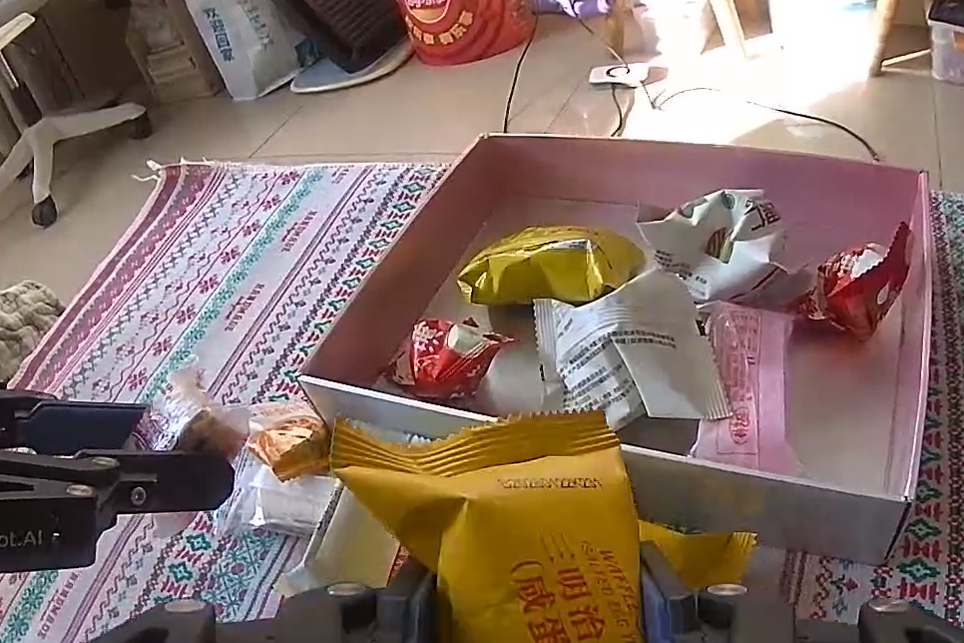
**Question:** What's the range from the camera to the yellow waffle sandwich packet located at (572,264) (mm)? Roughly is fine. Use a full sentence.
**Answer:** The z-distance from the camera to the yellow waffle sandwich packet located at (572,264) is 341 millimetres.

**Question:** Measure the width of the yellow waffle sandwich packet located at (572,264) from the image. Measure in mm. Roughly is fine. Use a full sentence.
**Answer:** The real width of the yellow waffle sandwich packet located at (572,264) is roughly 35 millimetres.

**Question:** Along the viewing direction, how far away is the pink box located at (854,398) (mm)? Roughly is fine. Use a full sentence.
**Answer:** Measured from the camera, the pink box located at (854,398) is 302 millimetres away.

**Question:** If you measured the yellow waffle sandwich packet located at (572,264) with a tape, what would you get along its longest side (mm)? Roughly is fine. Use a full sentence.
**Answer:** At full length, the yellow waffle sandwich packet located at (572,264) measures close to 86 millimetres.

